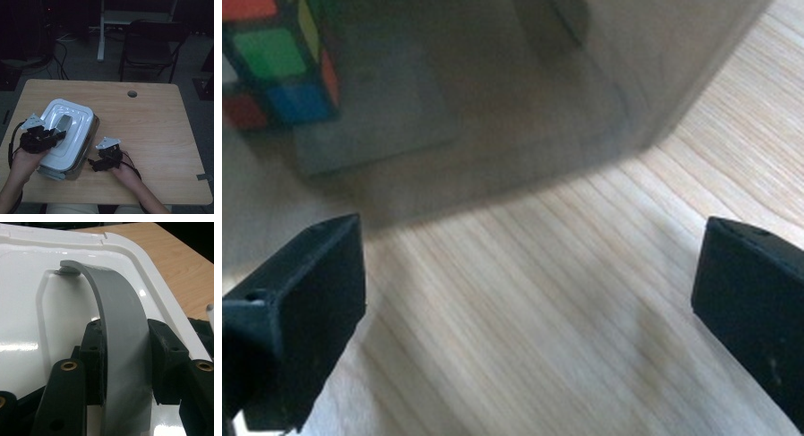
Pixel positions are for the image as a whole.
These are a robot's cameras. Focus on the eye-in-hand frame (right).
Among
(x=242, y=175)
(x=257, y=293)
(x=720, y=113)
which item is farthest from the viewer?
(x=720, y=113)

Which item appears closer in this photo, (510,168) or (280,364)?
(280,364)

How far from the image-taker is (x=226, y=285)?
0.339 ft

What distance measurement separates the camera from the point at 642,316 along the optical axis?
0.368 feet

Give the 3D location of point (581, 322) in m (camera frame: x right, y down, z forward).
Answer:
(0.018, 0.027, 0.110)

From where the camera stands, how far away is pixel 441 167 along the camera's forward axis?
103mm

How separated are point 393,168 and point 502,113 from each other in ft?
0.093

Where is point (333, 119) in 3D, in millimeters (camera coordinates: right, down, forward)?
(-34, -19, 76)

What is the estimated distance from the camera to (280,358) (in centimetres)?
6.0

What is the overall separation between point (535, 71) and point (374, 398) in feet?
0.273

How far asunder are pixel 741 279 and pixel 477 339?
61 mm

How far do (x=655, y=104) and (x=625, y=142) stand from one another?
0.015 metres

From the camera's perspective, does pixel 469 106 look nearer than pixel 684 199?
Yes

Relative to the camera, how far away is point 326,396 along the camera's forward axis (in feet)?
0.316

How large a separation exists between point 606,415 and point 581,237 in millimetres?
47

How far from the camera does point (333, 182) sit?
8.7cm

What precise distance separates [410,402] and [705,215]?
9.9 centimetres

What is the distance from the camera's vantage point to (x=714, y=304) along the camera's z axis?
0.288 feet

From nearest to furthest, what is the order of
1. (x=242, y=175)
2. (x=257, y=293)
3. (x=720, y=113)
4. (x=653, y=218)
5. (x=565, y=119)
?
(x=257, y=293), (x=242, y=175), (x=565, y=119), (x=653, y=218), (x=720, y=113)

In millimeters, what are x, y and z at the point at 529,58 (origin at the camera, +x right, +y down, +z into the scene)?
(3, -31, 82)

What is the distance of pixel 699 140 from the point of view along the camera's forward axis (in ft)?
0.476

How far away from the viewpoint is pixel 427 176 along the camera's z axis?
0.342 ft
